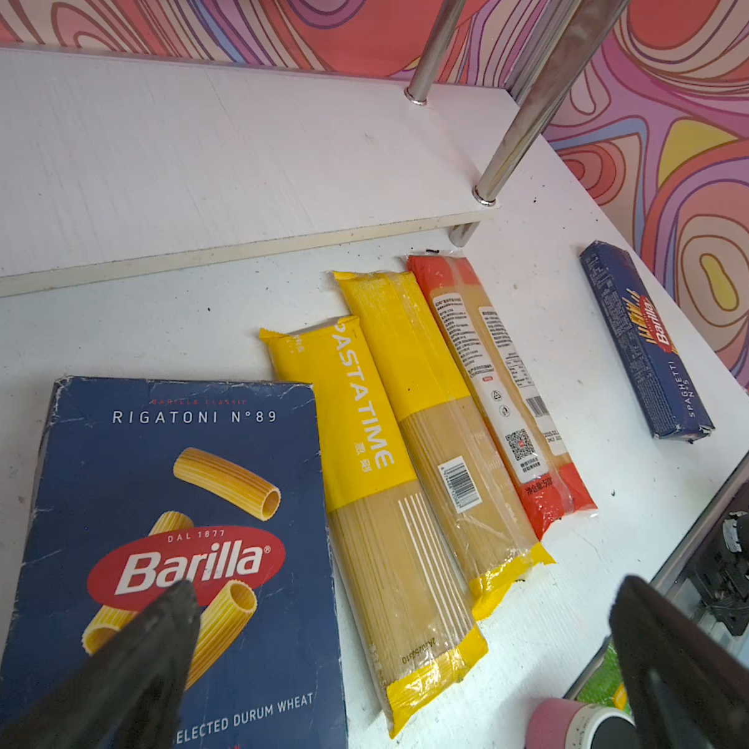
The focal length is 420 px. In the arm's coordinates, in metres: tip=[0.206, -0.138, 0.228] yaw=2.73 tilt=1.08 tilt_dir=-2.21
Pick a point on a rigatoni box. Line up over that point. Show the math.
Rigatoni box: pixel (188, 485)
Going straight down, the gripper lands at: (283, 638)
Error right in the image ~ -0.061 m
Error up in the image ~ 0.067 m
Image right, in the arm's axes = (cos(yaw), sin(yaw)) = (cos(2.73), sin(2.73)) = (-0.916, 0.400)
Image up, in the arm's axes = (-sin(yaw), cos(yaw)) = (-0.400, -0.916)
Move = error right * image right + error up * image up = -0.061 * (-0.916, 0.400) + 0.067 * (-0.400, -0.916) = (0.029, -0.086) m
Goal = tip + move = (0.206, -0.138) + (0.029, -0.086) = (0.235, -0.224) m
Distance to move = sqrt(0.029**2 + (-0.086)**2) = 0.091 m
Lined up to begin with (within 0.02 m)? 0.091 >= 0.02, so no
